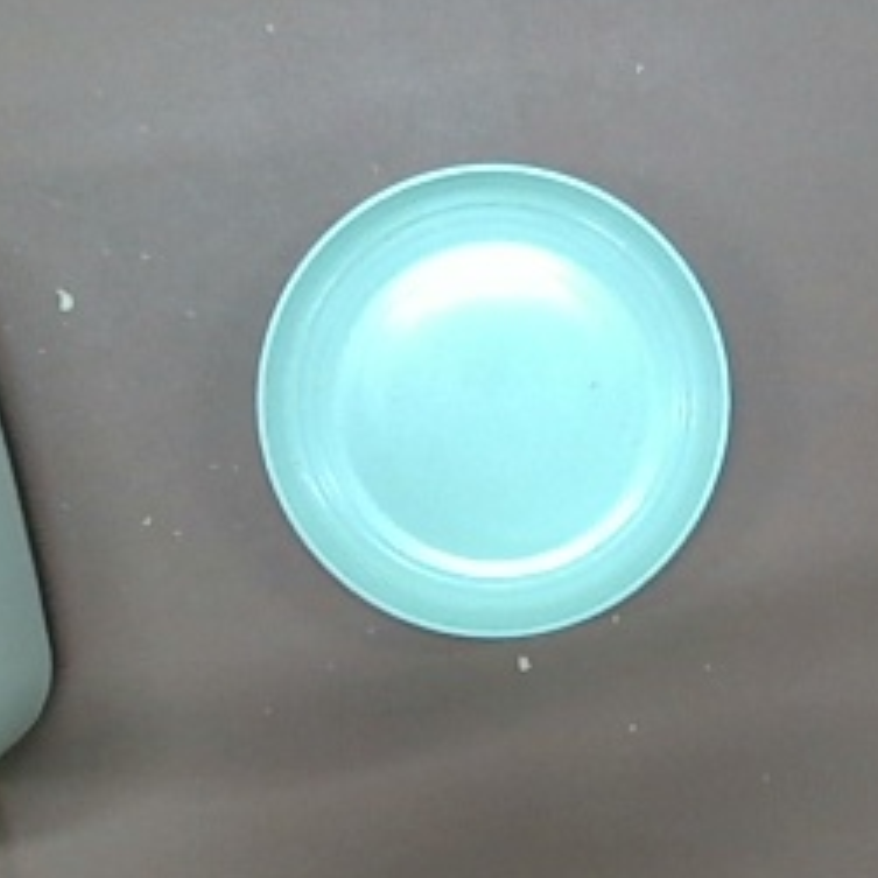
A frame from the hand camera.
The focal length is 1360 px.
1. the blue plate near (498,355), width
approx. 199mm
